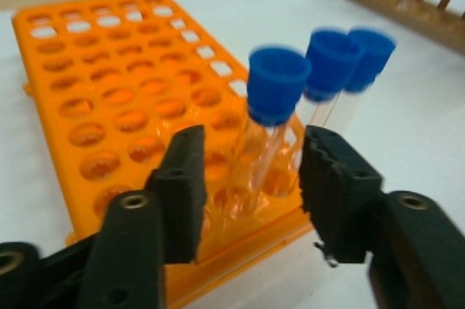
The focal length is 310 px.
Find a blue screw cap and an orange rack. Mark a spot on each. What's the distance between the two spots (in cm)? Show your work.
Blue screw cap: at (380, 44), depth ≈ 10.3 cm
Orange rack: at (136, 79), depth ≈ 18.9 cm
Difference across the image ≈ 10.6 cm
Depth difference = 18.9 − 10.3 = 8.6 cm
Distance = √(difference across the image² + depth difference²) = √(10.6² + 8.6²) = 13.6 cm
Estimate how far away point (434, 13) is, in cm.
37.8
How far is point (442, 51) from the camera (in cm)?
34.4
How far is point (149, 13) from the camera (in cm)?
24.8
